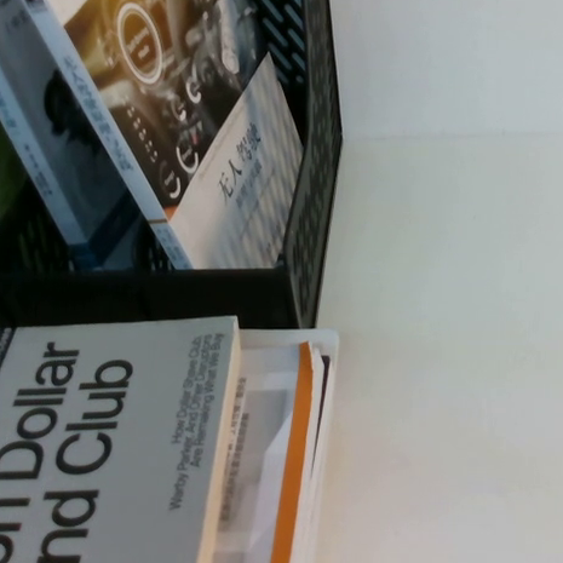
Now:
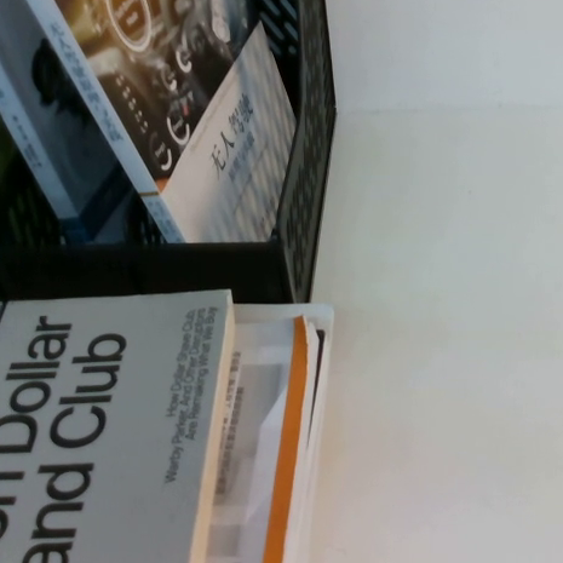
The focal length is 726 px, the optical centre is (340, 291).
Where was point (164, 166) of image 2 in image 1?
[172, 194]
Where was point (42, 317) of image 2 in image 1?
[50, 344]
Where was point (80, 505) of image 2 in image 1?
[85, 532]
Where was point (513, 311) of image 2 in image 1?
[518, 338]
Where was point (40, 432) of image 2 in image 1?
[46, 459]
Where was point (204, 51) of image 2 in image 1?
[213, 82]
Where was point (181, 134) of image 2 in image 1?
[189, 163]
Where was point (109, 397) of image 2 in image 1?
[115, 424]
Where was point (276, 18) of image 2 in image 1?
[284, 49]
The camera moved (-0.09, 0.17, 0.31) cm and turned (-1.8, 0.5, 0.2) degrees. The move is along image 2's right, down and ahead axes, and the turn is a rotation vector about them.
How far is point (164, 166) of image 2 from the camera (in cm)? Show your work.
Same point in image 1: (172, 194)
Lens distortion: small
Without the rotation = (172, 194) rotated by (1.8, -0.5, -0.2) degrees = (164, 171)
Shift in y = 171 - 166 = 5 px, too small to triangulate
Estimated depth ≈ 38.6 cm
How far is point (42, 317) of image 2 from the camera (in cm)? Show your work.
Same point in image 1: (50, 344)
Lens distortion: small
Without the rotation = (50, 344) rotated by (1.8, -0.5, -0.2) degrees = (43, 322)
Shift in y = 322 - 317 = 5 px, too small to triangulate
Estimated depth ≈ 34.3 cm
